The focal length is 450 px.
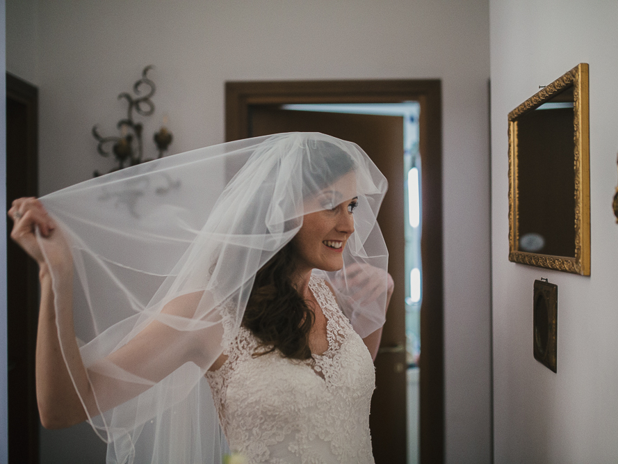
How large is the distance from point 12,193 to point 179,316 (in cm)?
164

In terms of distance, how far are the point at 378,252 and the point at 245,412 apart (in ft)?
2.28

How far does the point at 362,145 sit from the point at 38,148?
1661 millimetres

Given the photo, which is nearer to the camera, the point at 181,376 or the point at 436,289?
the point at 181,376

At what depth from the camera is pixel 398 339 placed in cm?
244

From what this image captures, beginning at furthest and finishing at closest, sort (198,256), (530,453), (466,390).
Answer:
(466,390)
(530,453)
(198,256)

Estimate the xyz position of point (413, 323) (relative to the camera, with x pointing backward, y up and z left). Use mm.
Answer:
(-4487, -923, -1065)

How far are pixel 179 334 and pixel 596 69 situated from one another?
3.77 feet

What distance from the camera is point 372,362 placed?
4.37ft

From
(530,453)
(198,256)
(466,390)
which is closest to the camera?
(198,256)

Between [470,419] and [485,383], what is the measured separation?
19cm

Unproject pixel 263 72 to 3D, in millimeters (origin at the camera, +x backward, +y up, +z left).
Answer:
(-2257, 805, 230)

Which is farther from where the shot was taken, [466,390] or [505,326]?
[466,390]

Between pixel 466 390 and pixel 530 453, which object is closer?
pixel 530 453

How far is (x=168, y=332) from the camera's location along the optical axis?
42.2 inches

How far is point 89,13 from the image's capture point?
7.50 ft

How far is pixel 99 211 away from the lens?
1120mm

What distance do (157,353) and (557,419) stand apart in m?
1.08

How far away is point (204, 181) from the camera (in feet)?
3.95

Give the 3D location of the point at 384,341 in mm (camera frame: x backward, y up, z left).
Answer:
(-2408, -592, -408)

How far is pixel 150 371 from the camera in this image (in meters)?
1.06

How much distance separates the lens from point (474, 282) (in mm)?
2205

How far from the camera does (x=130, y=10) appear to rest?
7.48 ft
